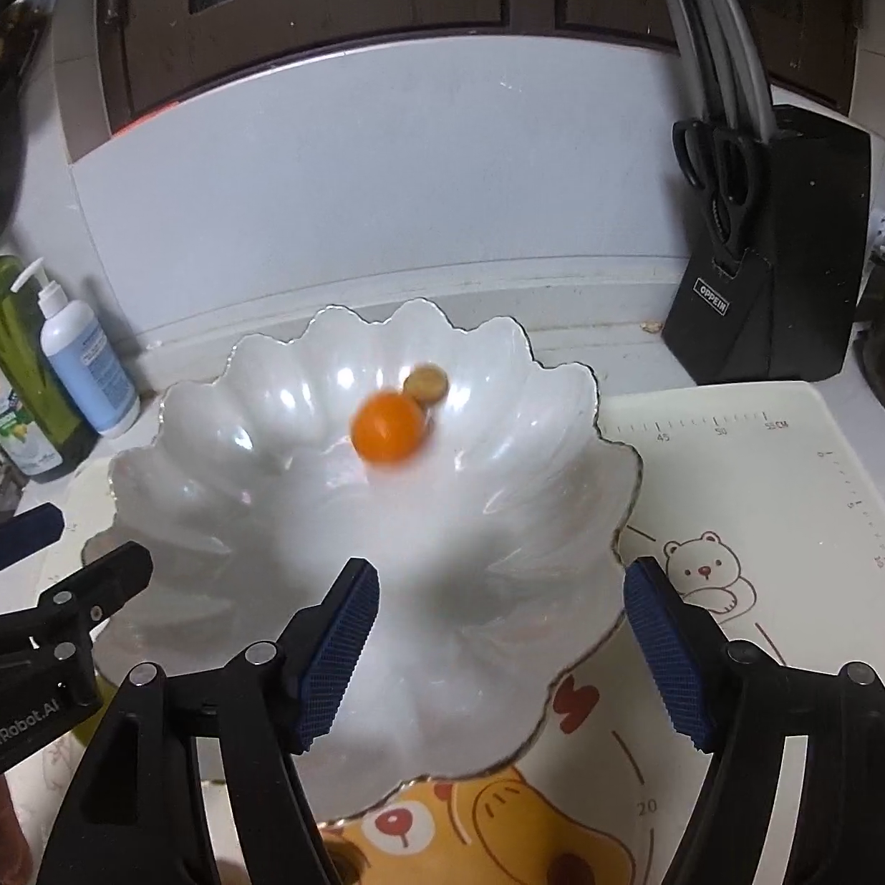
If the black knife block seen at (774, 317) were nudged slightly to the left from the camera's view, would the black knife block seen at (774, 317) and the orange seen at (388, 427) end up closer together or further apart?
closer together
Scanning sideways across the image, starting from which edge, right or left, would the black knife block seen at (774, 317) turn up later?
left
